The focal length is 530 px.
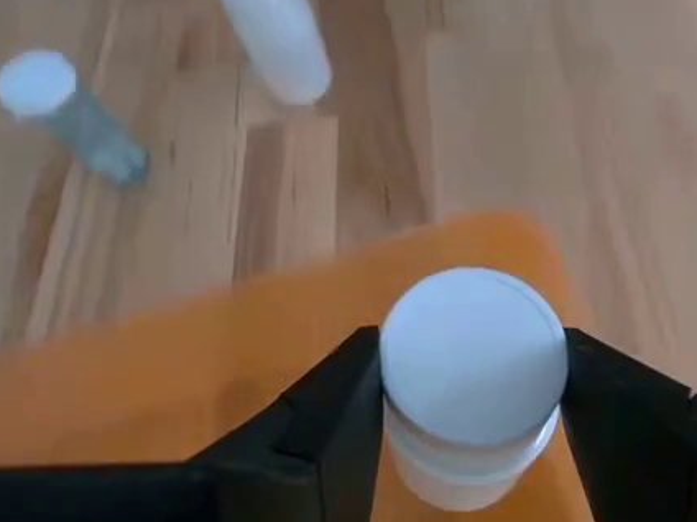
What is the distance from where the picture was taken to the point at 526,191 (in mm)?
220

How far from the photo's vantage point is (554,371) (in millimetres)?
90

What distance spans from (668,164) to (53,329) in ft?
0.88

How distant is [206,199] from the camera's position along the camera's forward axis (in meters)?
0.25

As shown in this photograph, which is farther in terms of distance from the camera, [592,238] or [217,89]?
[217,89]

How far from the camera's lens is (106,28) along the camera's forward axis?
0.32 m

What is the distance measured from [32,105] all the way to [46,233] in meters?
0.07

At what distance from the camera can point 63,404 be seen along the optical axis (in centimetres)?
17.2

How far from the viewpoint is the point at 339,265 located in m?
0.15

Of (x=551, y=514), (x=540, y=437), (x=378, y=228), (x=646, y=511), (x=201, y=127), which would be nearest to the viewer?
(x=646, y=511)

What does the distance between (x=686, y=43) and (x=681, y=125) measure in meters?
0.05

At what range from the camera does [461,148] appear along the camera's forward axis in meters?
0.24

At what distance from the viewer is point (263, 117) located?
26.7 cm

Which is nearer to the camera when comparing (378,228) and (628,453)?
(628,453)

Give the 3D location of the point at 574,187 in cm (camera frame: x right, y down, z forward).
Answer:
(9.6, -3.1, 21.6)

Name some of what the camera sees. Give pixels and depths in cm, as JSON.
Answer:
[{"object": "white pill bottle", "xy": [475, 373], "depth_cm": 9.1}]

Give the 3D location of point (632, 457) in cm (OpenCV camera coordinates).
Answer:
(3.9, 2.7, 6.9)

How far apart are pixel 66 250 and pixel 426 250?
18.2 cm
